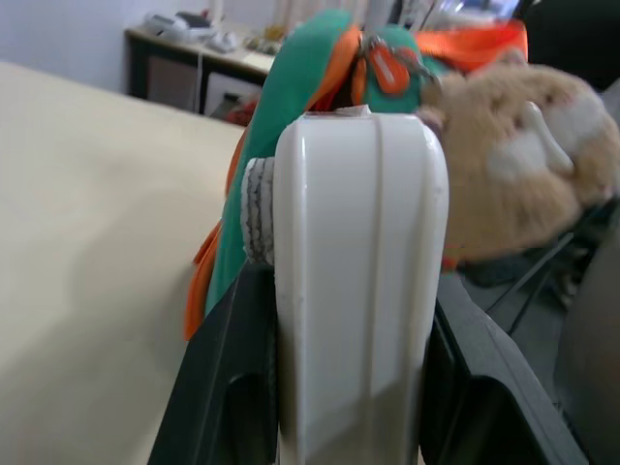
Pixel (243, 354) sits 2 inches from the camera.
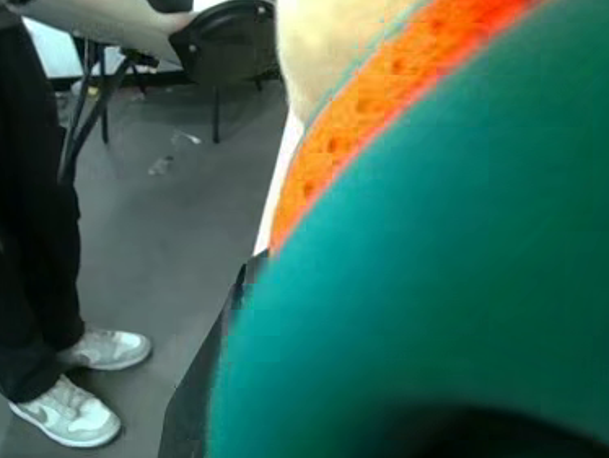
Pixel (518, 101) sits 2 inches from the camera.
